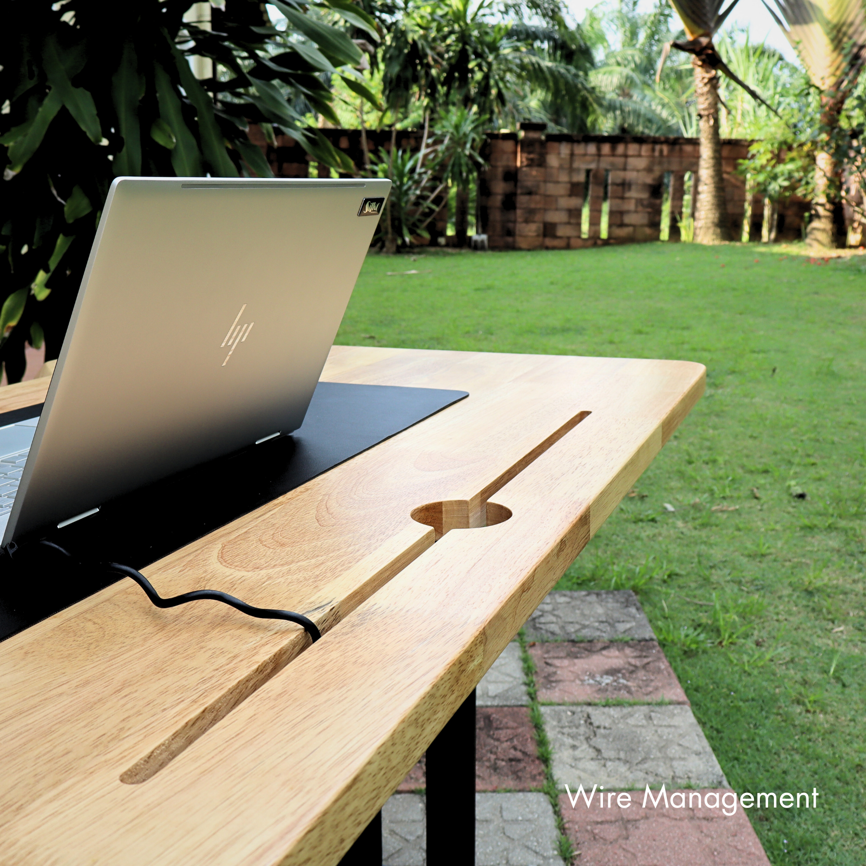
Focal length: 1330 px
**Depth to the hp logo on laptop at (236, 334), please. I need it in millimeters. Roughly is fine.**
867

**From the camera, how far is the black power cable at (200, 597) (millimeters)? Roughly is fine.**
769

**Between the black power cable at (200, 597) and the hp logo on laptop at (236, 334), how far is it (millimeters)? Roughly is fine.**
187

